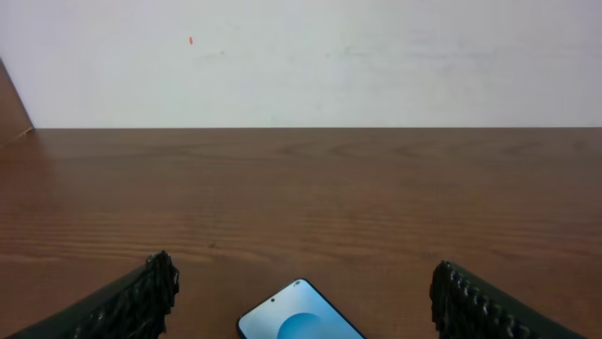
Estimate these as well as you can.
required vertical end effector shift to the phone at pixel (295, 314), wrist frame:
0.153 metres down
lateral gap from the fingertips to the phone at pixel (295, 314):
0.006 metres left
the phone at pixel (295, 314) along-axis distance ahead of gripper:
0.108 metres
